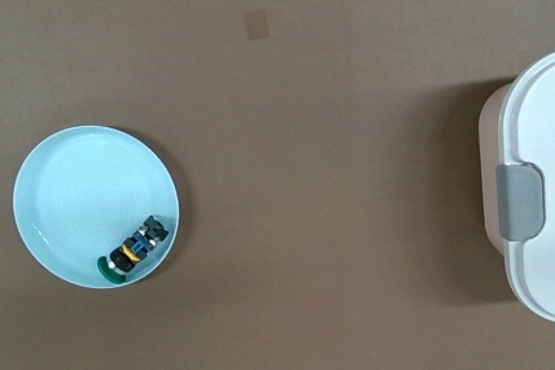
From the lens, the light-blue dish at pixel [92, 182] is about 0.566 m away.
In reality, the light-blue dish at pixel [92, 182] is 0.184 m wide.
